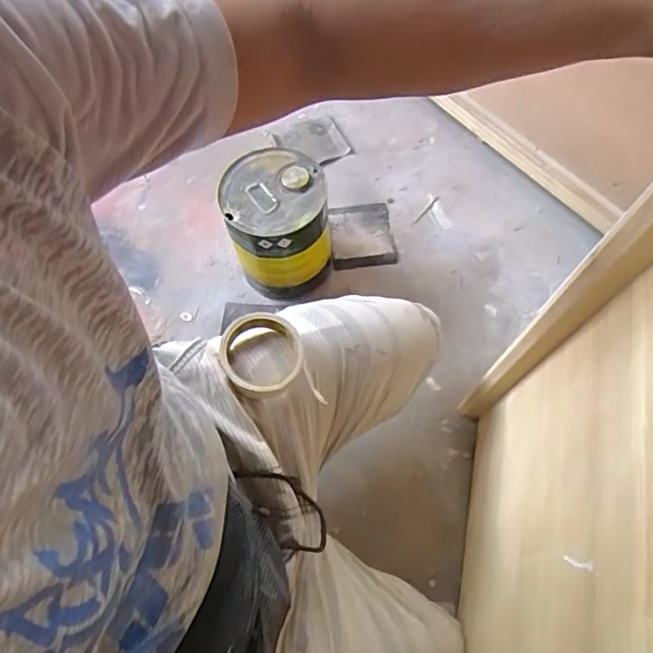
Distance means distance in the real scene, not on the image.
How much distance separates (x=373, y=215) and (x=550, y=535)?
0.686 metres

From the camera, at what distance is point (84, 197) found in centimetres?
27.3

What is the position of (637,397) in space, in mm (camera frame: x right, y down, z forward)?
(216, 49, 366)

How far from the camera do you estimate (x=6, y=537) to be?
0.237 metres

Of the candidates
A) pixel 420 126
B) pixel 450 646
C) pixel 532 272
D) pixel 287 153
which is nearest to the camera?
pixel 450 646

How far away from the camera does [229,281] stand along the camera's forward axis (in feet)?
3.123

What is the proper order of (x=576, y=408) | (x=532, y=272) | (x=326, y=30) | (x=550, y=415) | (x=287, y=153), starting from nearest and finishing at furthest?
(x=326, y=30), (x=576, y=408), (x=550, y=415), (x=287, y=153), (x=532, y=272)

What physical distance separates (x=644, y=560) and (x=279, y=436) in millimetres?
349

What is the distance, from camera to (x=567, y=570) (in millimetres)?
418

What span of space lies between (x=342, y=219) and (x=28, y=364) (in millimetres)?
803

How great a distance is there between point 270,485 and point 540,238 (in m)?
0.707

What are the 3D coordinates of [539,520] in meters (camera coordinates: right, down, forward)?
(0.199, 0.182, 0.495)

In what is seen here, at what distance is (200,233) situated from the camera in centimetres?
101.1

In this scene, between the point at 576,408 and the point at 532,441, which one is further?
the point at 532,441

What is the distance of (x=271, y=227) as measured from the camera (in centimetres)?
76.0

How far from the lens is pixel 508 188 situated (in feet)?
3.331

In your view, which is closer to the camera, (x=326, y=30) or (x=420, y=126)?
(x=326, y=30)

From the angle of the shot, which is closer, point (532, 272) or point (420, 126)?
point (532, 272)

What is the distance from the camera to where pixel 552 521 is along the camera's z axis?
18.07 inches

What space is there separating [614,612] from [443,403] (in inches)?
19.87

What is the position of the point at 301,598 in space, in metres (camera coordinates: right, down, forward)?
(-0.025, 0.274, 0.531)

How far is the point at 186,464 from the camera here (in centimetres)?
38.9

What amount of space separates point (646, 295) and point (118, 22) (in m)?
0.376
